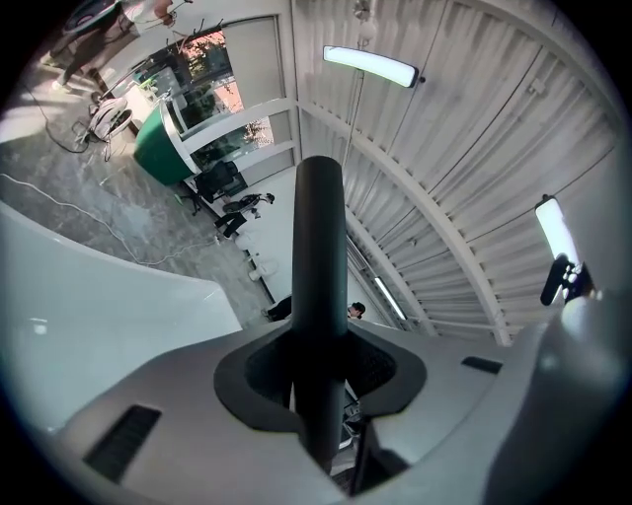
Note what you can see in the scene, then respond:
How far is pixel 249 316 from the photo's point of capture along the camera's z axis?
7.860 ft

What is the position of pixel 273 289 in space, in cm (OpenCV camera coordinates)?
(-127.2, 122.0, 417.6)

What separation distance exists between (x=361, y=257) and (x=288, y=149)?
323.3 centimetres

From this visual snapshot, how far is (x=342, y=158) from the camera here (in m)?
2.47

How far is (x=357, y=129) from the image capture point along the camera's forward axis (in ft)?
5.81

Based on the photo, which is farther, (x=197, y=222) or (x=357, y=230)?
(x=357, y=230)

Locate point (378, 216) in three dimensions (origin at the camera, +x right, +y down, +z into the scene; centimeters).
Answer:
(111.0, -56.3, 252.9)

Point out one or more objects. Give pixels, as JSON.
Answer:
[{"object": "wand", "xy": [318, 257]}]

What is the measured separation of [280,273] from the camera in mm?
4296

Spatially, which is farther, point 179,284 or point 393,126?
point 393,126

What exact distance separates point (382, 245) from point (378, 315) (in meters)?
2.29

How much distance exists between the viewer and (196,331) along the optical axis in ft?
2.85

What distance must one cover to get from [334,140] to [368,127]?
90.0 cm

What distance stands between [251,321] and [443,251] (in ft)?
10.39

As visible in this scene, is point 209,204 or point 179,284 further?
point 209,204

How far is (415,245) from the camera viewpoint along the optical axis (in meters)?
2.06

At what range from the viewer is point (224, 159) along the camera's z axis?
257.0 cm

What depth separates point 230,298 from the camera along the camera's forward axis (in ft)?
7.12
